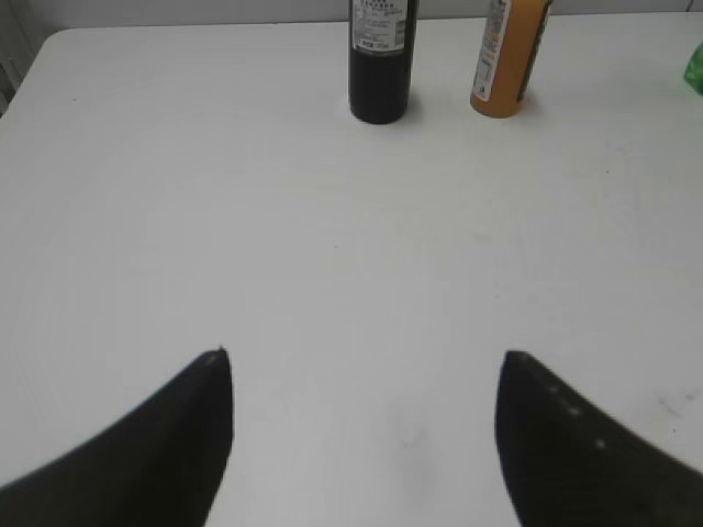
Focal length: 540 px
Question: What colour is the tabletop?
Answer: White

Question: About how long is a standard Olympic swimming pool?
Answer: An Olympic swimming pool is 50 metres long.

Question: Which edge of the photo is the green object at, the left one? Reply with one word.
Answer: Right

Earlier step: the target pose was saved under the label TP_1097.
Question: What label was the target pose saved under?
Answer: TP_1097

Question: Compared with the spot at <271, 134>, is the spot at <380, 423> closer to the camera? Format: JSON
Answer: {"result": true}

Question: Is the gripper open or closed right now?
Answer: It's open

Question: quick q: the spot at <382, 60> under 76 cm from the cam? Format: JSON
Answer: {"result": true}

